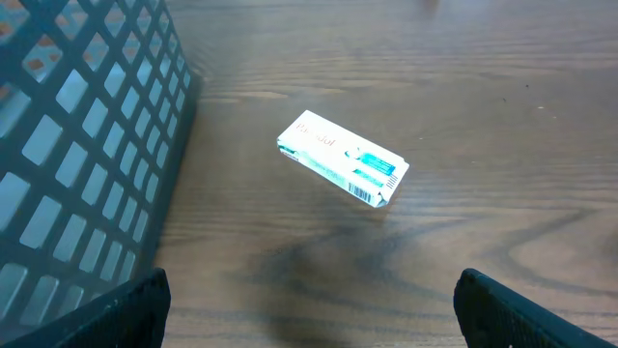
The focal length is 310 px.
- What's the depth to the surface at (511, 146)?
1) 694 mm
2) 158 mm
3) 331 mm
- 3
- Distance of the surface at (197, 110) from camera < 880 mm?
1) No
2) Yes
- 2
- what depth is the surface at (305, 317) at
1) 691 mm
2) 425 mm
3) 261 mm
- 3
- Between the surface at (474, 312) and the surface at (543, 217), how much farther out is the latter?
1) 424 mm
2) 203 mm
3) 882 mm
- 2
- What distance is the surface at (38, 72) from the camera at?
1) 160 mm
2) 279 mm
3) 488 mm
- 1
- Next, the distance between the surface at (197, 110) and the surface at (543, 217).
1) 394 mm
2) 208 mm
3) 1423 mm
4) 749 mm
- 1
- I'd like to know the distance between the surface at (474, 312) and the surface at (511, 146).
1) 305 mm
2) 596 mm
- 1
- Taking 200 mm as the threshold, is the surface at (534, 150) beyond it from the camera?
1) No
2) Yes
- 2
